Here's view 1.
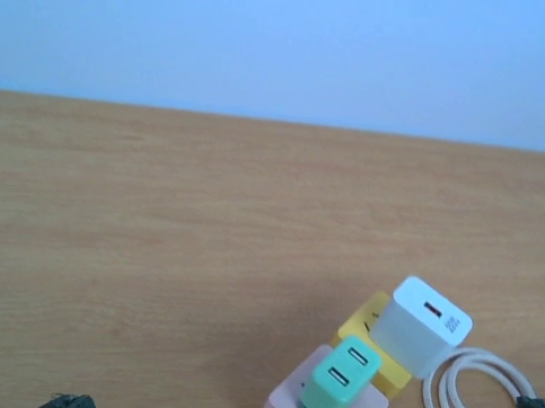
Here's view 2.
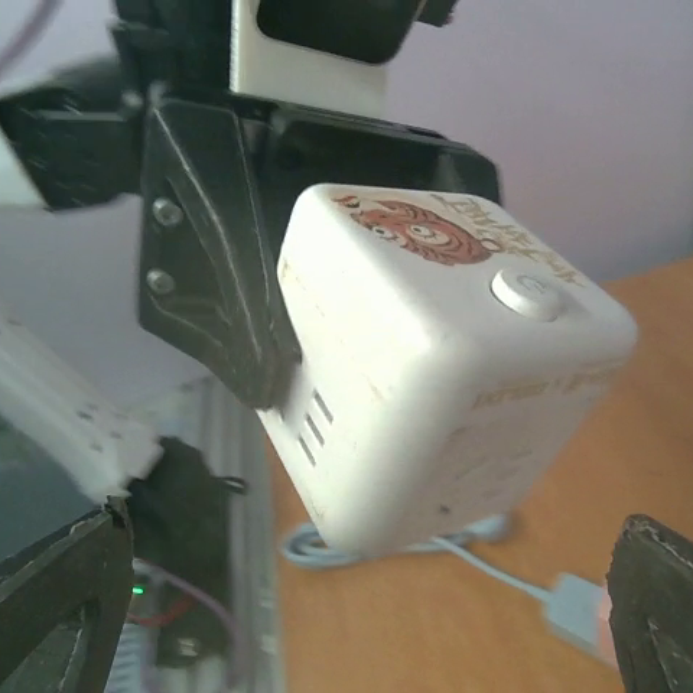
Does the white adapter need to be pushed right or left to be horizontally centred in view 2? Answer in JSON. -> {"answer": "left"}
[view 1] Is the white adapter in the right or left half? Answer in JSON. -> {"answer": "right"}
